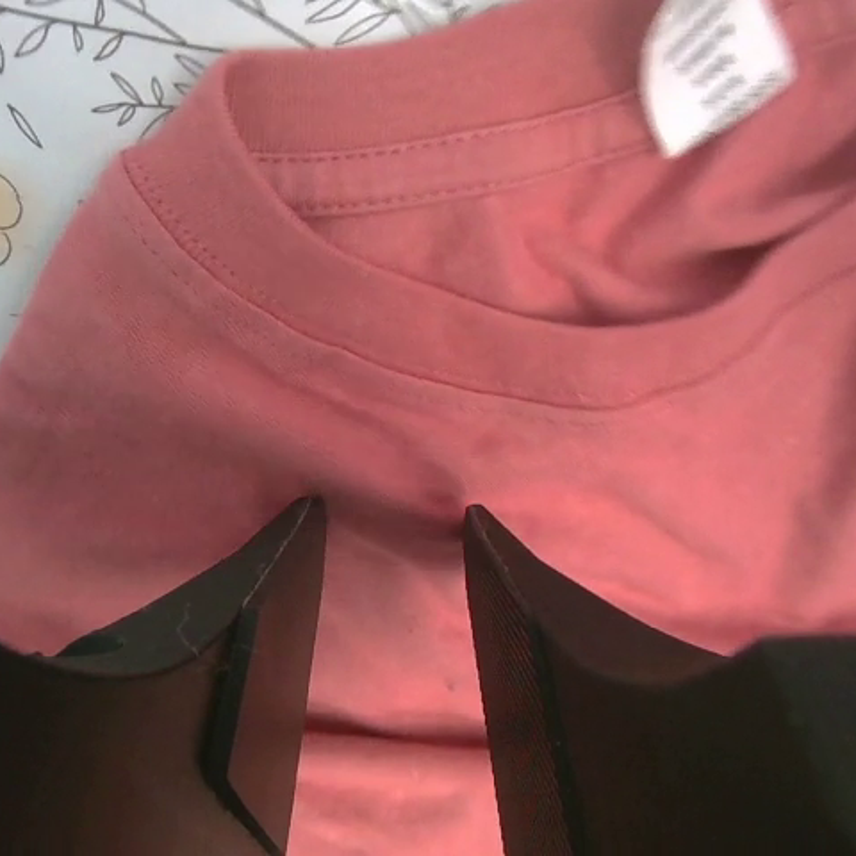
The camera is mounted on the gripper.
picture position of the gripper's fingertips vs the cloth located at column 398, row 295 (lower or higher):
lower
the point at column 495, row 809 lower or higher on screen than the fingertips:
lower
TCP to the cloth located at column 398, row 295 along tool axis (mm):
24
